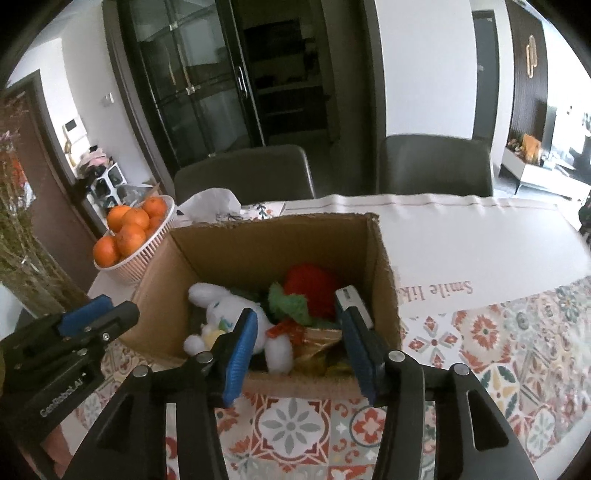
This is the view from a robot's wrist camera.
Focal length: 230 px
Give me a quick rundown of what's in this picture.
Grippers with black and blue fingers are in front of an open box of soft toys and other items on a table with a patterned covering, with a basket of orange fruit, chairs and a glass-doored cabinet behind.
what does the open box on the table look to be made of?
Brown cardboard
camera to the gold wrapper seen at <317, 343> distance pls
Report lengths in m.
about 0.223 m
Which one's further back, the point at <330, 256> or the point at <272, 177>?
the point at <272, 177>
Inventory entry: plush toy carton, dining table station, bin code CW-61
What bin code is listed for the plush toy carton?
The bin code listed is CW-61.
